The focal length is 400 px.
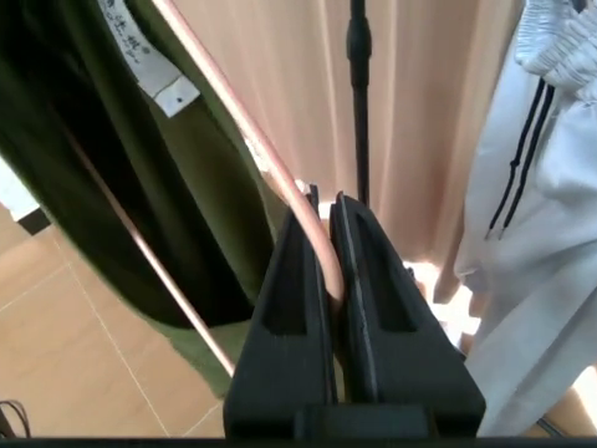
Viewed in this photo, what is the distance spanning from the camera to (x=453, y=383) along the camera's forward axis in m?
0.07

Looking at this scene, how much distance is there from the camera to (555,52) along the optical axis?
228 millimetres

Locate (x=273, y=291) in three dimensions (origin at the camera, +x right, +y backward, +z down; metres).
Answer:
(-0.006, -0.093, 0.016)

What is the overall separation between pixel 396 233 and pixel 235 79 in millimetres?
609

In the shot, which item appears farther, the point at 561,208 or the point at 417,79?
the point at 417,79

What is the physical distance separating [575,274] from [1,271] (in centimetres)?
179.4

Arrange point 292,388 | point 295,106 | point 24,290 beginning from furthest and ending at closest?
1. point 24,290
2. point 295,106
3. point 292,388

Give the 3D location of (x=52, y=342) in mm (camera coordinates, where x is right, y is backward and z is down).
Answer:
(-790, -1277, 381)

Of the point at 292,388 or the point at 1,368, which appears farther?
the point at 1,368

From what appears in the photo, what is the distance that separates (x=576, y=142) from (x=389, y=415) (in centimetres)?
24.5

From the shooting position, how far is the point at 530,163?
341 millimetres

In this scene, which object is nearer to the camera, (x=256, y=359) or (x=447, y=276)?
(x=256, y=359)

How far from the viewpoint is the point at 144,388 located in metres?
1.13

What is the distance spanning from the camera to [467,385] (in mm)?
73

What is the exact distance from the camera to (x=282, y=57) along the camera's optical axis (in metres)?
0.89

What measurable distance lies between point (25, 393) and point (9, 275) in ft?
1.62

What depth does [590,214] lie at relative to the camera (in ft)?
0.76

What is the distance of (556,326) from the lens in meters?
0.30

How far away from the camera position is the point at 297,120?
1.04m

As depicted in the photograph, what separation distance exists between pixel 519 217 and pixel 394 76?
1.481ft

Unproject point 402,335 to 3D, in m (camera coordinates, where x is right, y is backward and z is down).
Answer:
(0.021, -0.081, 0.022)

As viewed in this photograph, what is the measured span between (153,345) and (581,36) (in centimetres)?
125.1

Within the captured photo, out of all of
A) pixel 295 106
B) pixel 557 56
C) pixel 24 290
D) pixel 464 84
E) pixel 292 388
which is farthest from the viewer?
pixel 24 290
